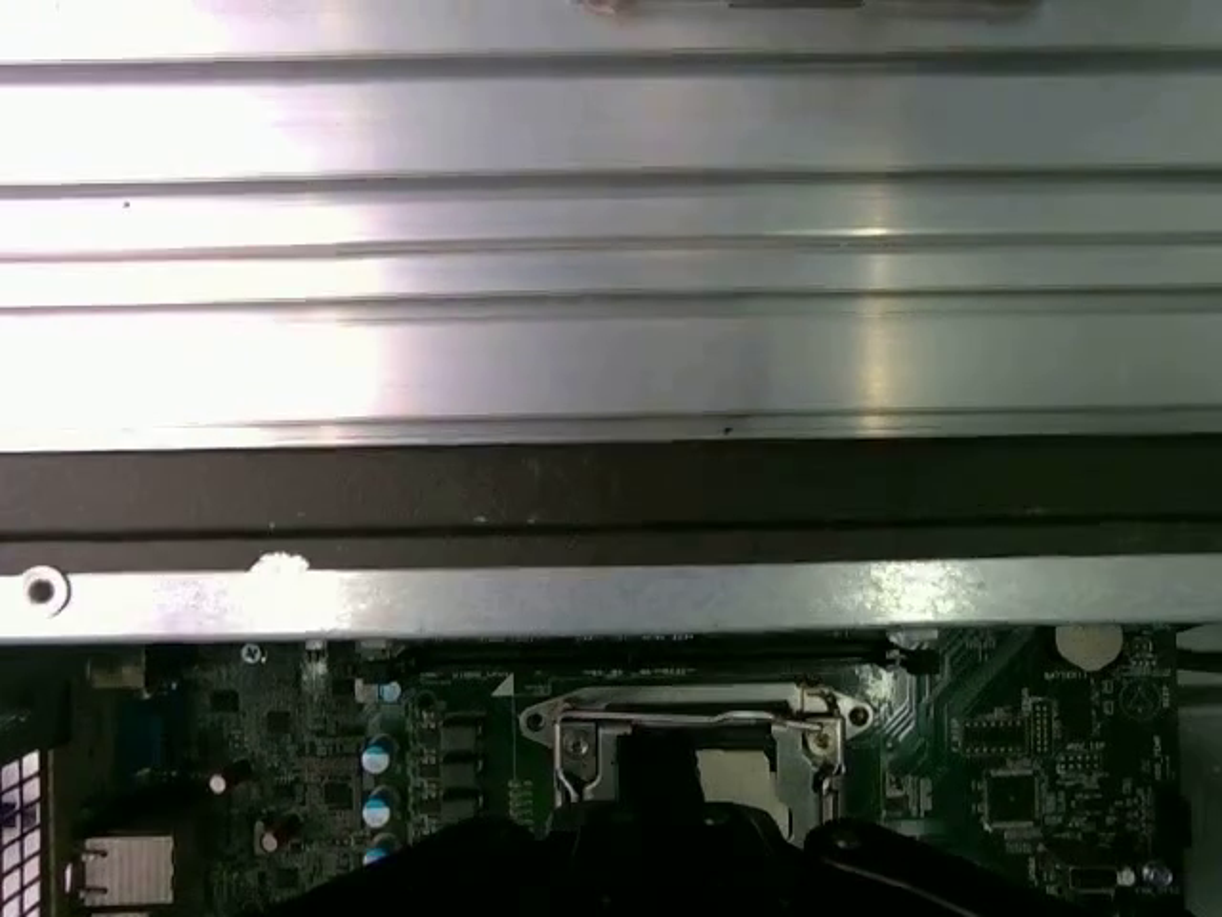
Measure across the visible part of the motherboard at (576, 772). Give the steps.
Real size ≈ 30.8 cm
Edges: (105, 773), (1177, 771)
Size in the image = √((1177 - 105)² + (773 - 771)²) = 1072 px
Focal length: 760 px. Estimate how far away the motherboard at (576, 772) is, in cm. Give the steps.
Depth = focal length × real size / size in the image = 760 × 30.8 / 1072 = 21.8 cm
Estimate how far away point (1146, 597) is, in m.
0.07
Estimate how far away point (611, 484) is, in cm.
7.1
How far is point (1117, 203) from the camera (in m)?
0.24
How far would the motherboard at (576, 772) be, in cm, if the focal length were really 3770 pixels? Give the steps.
Depth = focal length × real size / size in the image = 3770 × 30.8 / 1072 = 108.3 cm
